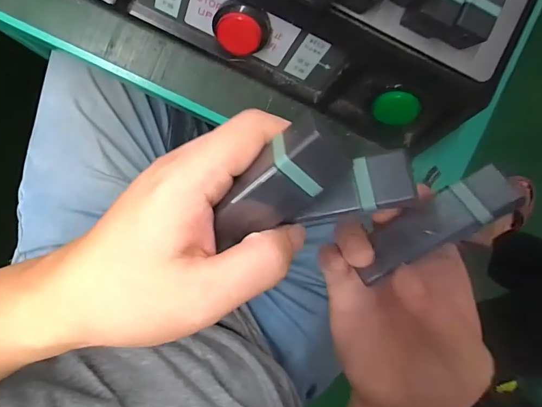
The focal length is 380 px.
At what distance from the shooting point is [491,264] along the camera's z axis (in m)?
1.09

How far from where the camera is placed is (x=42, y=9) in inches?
11.01

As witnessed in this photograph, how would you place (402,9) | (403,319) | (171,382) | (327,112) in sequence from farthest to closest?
(327,112) > (171,382) > (402,9) > (403,319)

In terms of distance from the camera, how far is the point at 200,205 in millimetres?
159

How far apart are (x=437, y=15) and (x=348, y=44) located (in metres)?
0.06

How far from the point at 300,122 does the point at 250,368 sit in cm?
23.0

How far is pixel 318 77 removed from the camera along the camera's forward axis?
0.32 m

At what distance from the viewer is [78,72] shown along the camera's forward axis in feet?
1.30

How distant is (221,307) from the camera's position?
0.524ft

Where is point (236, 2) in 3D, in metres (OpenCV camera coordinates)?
(-0.027, -0.151, 0.271)

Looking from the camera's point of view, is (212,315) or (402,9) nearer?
(212,315)

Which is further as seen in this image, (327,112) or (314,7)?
(327,112)

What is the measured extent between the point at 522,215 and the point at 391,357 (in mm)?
1014

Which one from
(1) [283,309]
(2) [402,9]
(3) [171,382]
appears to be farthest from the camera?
(1) [283,309]

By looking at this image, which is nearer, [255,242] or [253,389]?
[255,242]

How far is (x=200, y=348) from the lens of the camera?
0.34 m

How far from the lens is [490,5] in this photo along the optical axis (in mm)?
256

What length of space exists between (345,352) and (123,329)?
0.551 ft

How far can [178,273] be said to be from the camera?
152mm

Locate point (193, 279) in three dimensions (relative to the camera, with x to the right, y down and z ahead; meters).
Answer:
(-0.033, 0.030, 0.153)

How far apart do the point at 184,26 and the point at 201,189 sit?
0.657ft

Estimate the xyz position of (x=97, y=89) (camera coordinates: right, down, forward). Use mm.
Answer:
(-199, -129, 396)

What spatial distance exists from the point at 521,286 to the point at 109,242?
1067mm
